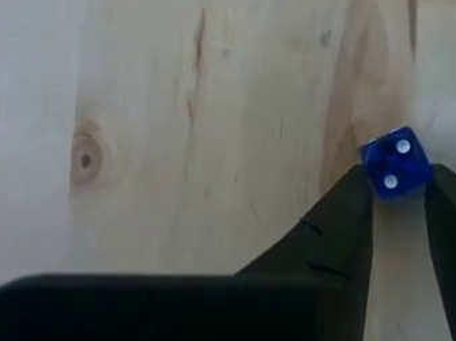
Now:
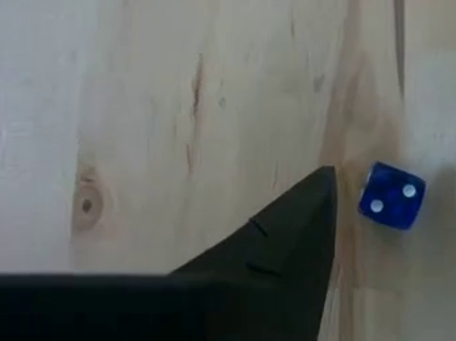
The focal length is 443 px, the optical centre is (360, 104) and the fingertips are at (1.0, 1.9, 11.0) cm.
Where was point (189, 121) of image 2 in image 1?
[191, 74]
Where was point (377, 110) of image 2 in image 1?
[387, 66]
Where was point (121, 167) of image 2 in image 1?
[121, 122]
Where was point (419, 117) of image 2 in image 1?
[431, 73]
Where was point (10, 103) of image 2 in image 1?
[5, 55]
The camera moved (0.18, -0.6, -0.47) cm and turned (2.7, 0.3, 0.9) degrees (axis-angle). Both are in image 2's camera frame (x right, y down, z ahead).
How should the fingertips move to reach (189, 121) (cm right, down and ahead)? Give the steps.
In image 1: (191, 74)
Lens distortion: small
With the camera's turn undone = (191, 74) rotated by (-2.7, -0.3, -0.9) degrees = (188, 98)
Disparity in y = 98 − 121 = -23 px
Pixels from centre = 98 − 104 = -6 px
Depth = (focal length × move down − pixels from centre × move ahead) ÷ disparity = (443 × (-0.6) − (-6) × (-0.47)) ÷ (-23) = (-265.8 − 2.82) ÷ (-23) = -268.62 ÷ (-23) = 11.7 cm
Right of the camera = (x − centre x) × depth ÷ focal length = (189 − 360) × 11.7 ÷ 443 = -4.5 cm
Down from the camera = (y − centre y) × depth ÷ focal length = (121 − 104) × 11.7 ÷ 443 = 0.4 cm
From the fingertips = (right, down, depth) − fingertips = (-4.5, 0.4, 11.7) − (1.0, 1.9, 11.0) = (-5.5, -1.5, 0.7) cm
Between the fingers? no
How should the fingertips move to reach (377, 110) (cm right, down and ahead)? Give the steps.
In image 1: (387, 66)
Lens distortion: small
With the camera's turn undone = (387, 66) rotated by (-2.7, -0.3, -0.9) degrees = (384, 87)
Disparity in y = 87 − 110 = -23 px
Pixels from centre = 87 − 104 = -17 px
Depth = (focal length × move down − pixels from centre × move ahead) ÷ disparity = (443 × (-0.6) − (-17) × (-0.47)) ÷ (-23) = (-265.8 − 7.99) ÷ (-23) = -273.79 ÷ (-23) = 11.9 cm
Right of the camera = (x − centre x) × depth ÷ focal length = (377 − 360) × 11.9 ÷ 443 = 0.5 cm
Down from the camera = (y − centre y) × depth ÷ focal length = (110 − 104) × 11.9 ÷ 443 = 0.2 cm
From the fingertips = (right, down, depth) − fingertips = (0.5, 0.2, 11.9) − (1.0, 1.9, 11.0) = (-0.5, -1.7, 0.9) cm
Between the fingers? maybe
